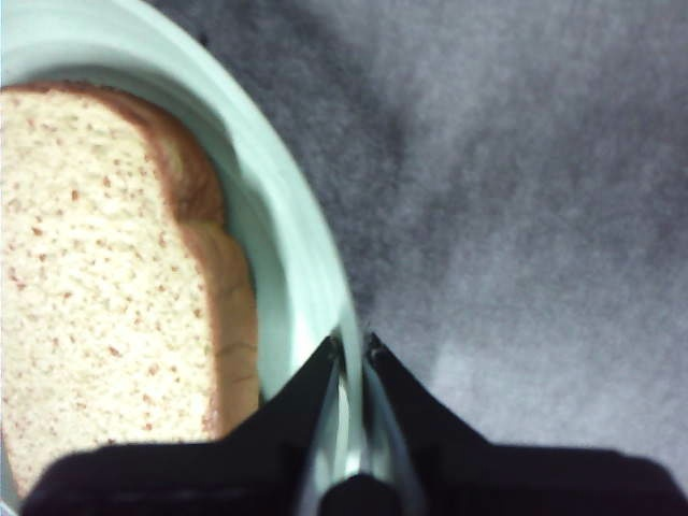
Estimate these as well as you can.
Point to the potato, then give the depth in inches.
not in frame
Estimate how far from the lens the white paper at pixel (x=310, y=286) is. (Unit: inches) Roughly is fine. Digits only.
white paper not visible
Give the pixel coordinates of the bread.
(x=98, y=270)
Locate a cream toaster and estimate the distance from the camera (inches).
cream toaster not visible
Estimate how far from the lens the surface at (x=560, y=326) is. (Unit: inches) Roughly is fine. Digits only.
5
